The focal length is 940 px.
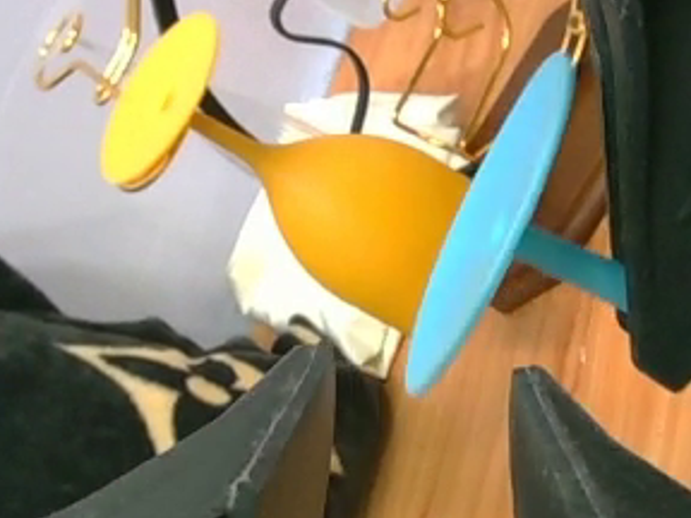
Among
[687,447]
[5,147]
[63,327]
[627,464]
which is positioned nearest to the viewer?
[627,464]

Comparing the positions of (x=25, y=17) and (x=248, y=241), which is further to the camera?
(x=248, y=241)

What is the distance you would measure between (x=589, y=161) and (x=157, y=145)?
0.274m

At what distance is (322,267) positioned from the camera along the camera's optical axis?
16.23 inches

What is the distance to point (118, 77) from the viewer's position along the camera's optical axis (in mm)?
458

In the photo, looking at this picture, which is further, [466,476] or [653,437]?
[466,476]

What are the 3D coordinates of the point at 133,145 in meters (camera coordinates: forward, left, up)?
(0.370, 0.081, 0.044)

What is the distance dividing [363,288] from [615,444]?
12.26 inches

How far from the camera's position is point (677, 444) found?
0.431m

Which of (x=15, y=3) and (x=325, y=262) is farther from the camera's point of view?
(x=15, y=3)

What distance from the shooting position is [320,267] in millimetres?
413

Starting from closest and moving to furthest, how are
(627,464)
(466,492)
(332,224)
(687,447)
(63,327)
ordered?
(627,464)
(332,224)
(687,447)
(466,492)
(63,327)

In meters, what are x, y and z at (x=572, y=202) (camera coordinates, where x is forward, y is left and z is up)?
(0.529, -0.130, 0.032)

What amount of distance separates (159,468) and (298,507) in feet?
0.058

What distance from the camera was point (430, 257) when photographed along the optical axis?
40.5 centimetres

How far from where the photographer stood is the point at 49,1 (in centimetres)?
74.3

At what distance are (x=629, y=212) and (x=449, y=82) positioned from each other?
1.781ft

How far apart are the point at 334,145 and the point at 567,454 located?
0.319m

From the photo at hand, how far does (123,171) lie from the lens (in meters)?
0.362

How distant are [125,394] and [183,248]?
0.301 metres

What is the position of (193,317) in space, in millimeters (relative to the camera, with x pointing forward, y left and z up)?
(801, 126, -49)

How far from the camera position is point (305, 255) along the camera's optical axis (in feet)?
1.352

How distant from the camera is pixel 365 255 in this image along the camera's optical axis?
1.319 ft
